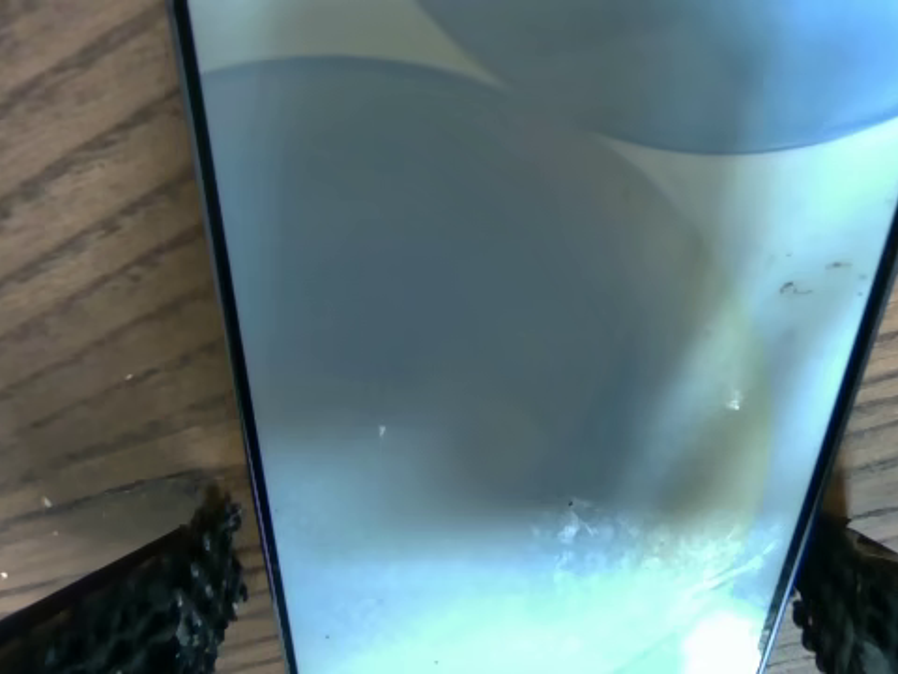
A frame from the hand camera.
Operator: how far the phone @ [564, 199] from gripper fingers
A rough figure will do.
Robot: I'd put it at 6 centimetres.
